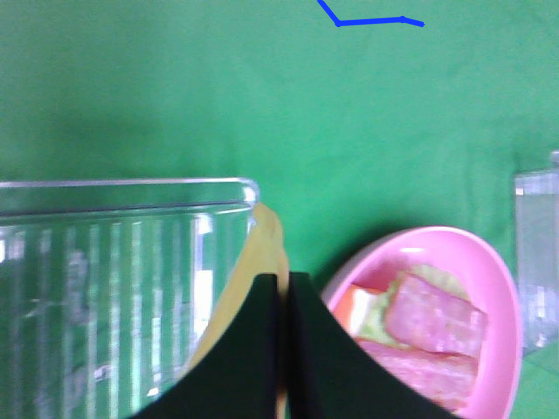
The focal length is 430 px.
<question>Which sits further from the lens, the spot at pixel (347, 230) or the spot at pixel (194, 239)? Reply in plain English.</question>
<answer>The farther one is the spot at pixel (347, 230).</answer>
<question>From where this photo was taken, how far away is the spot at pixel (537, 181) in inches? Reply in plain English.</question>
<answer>16.1 inches from the camera.</answer>
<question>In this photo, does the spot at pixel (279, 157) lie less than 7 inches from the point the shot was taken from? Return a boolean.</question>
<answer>False</answer>
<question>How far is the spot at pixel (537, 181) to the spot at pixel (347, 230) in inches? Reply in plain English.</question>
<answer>Looks like 8.8 inches.</answer>
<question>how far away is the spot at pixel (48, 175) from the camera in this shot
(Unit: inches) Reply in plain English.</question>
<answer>I'd estimate 8.5 inches.</answer>
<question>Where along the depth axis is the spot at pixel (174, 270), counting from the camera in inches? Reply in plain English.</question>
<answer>Roughly 9.6 inches from the viewpoint.</answer>
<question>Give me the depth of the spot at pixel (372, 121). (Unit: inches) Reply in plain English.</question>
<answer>Depth: 12.5 inches.</answer>
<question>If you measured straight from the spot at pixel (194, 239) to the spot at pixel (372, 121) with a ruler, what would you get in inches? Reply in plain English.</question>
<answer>Somewhere around 6.2 inches.</answer>
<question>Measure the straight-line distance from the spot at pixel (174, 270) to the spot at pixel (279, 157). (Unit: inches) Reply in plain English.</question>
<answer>It comes to 3.8 inches.</answer>
